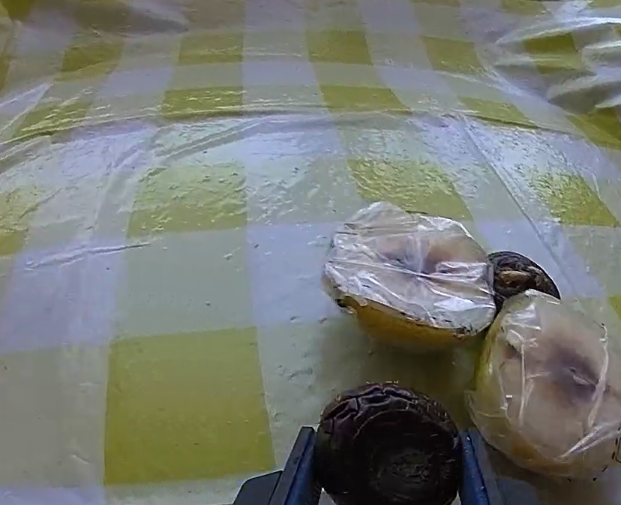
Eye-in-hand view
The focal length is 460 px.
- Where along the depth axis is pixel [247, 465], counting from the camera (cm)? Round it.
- Approx. 13 cm.
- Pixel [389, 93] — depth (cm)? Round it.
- Approx. 34 cm.
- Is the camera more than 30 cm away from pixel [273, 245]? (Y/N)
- N.
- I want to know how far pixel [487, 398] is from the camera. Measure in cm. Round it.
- Approx. 13 cm.
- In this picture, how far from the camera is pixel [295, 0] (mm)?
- Approx. 423 mm.
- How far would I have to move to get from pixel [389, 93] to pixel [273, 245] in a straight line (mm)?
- Approx. 194 mm.
